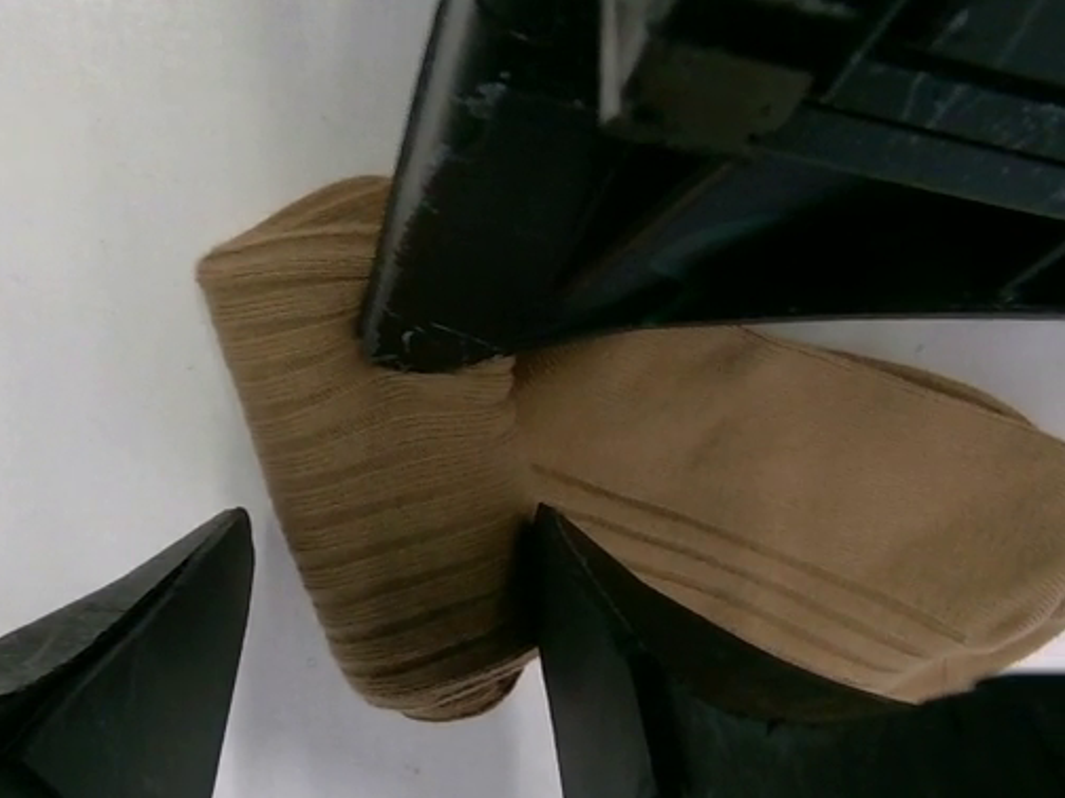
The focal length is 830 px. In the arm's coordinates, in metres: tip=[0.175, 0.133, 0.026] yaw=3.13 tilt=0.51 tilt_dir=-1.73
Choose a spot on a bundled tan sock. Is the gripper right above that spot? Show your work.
Bundled tan sock: pixel (863, 516)
Spot straight below the gripper: (389, 529)
Error right in the picture ≈ 0.095 m
Error up in the picture ≈ -0.006 m
Picture right, in the arm's axes = (cos(yaw), sin(yaw)) = (cos(3.13), sin(3.13)) = (-1.000, 0.012)
Picture up, in the arm's axes = (-sin(yaw), cos(yaw)) = (-0.012, -1.000)
Move = error right · picture right + error up · picture up = 0.095 · (-1.000, 0.012) + (-0.006) · (-0.012, -1.000) = (-0.095, 0.007) m
Target = tip + move = (0.175, 0.133) + (-0.095, 0.007) = (0.080, 0.140) m
Distance to move = √((-0.095)² + 0.007²) = 0.095 m
Lined up (within 0.02 m)? 0.095 ≥ 0.02, so no
